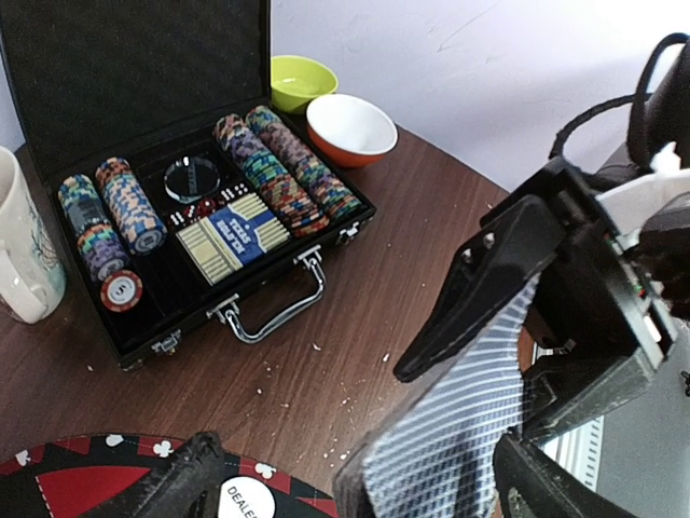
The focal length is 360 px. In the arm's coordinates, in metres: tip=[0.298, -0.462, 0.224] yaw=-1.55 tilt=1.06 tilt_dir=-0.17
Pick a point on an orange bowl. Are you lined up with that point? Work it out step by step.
Orange bowl: at (348, 128)
Where the gripper would land, going straight down: (359, 455)
Gap right in the picture ≈ 0.039 m (measured in the arm's xy plane; from this camera angle, the point appears left of the landing spot)
Gap up in the picture ≈ 0.402 m
Picture right, in the arm's axes = (cos(yaw), sin(yaw)) = (cos(-1.55), sin(-1.55)) = (0.021, -1.000)
Picture up, in the arm's axes = (-sin(yaw), cos(yaw)) = (1.000, 0.021)
Move = gap right × picture right + gap up × picture up = 0.039 × (0.021, -1.000) + 0.402 × (1.000, 0.021) = (0.403, -0.031) m
New position = tip + move = (0.298, -0.462) + (0.403, -0.031) = (0.701, -0.493) m
Distance to move = √(0.403² + (-0.031)²) = 0.404 m
Lined up (within 0.02 m)? 0.404 ≥ 0.02, so no
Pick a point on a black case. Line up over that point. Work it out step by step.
Black case: at (133, 80)
Where the gripper would land, going straight down: (359, 455)
Gap right in the picture ≈ -0.212 m
Gap up in the picture ≈ 0.311 m
Picture right, in the arm's axes = (cos(yaw), sin(yaw)) = (cos(-1.55), sin(-1.55)) = (0.021, -1.000)
Picture up, in the arm's axes = (-sin(yaw), cos(yaw)) = (1.000, 0.021)
Move = gap right × picture right + gap up × picture up = -0.212 × (0.021, -1.000) + 0.311 × (1.000, 0.021) = (0.307, 0.219) m
New position = tip + move = (0.298, -0.462) + (0.307, 0.219) = (0.605, -0.243) m
Distance to move = √(0.307² + 0.219²) = 0.377 m
Already lined up (within 0.02 m)? 0.377 ≥ 0.02, so no
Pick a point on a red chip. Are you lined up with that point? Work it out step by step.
Red chip: at (123, 288)
Where the gripper would land, going straight down: (359, 455)
Gap right in the picture ≈ -0.153 m
Gap up in the picture ≈ 0.125 m
Picture right, in the arm's axes = (cos(yaw), sin(yaw)) = (cos(-1.55), sin(-1.55)) = (0.021, -1.000)
Picture up, in the arm's axes = (-sin(yaw), cos(yaw)) = (1.000, 0.021)
Move = gap right × picture right + gap up × picture up = -0.153 × (0.021, -1.000) + 0.125 × (1.000, 0.021) = (0.122, 0.156) m
New position = tip + move = (0.298, -0.462) + (0.122, 0.156) = (0.420, -0.306) m
Distance to move = √(0.122² + 0.156²) = 0.198 m
Lined up (within 0.02 m)? 0.198 ≥ 0.02, so no
